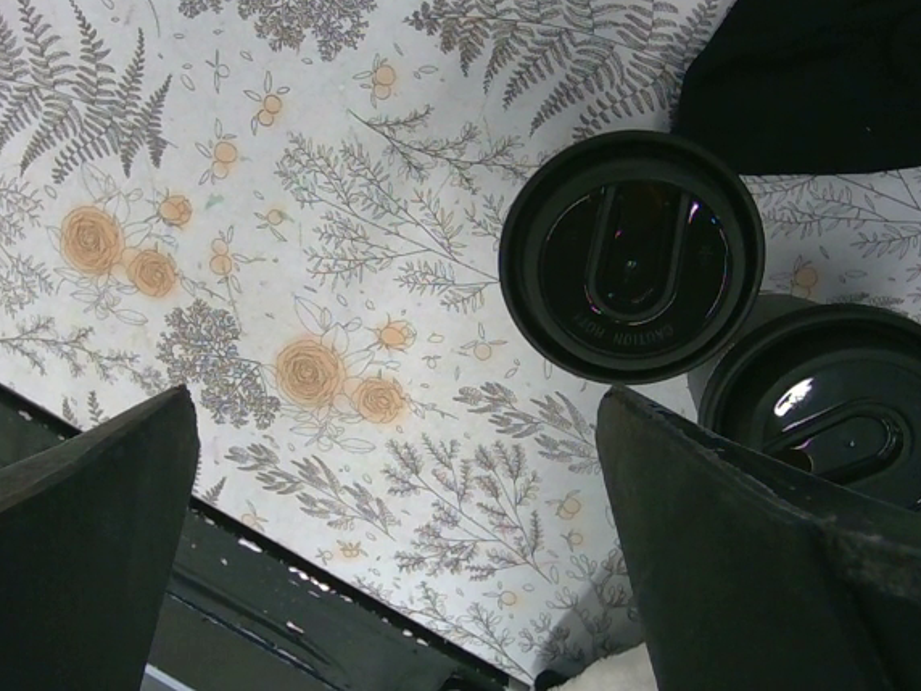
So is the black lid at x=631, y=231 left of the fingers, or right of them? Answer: Right, as far as I can tell.
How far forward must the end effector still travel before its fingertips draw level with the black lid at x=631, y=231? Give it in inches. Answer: That'd be 3.4 inches.
